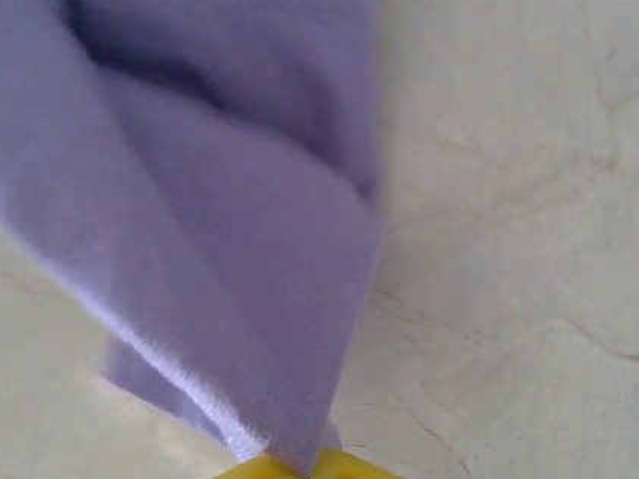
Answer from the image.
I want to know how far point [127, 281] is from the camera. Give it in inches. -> 5.1 in
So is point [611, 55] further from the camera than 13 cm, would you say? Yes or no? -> yes
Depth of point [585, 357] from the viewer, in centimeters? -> 16.6 cm
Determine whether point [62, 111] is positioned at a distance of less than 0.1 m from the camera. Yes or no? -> no
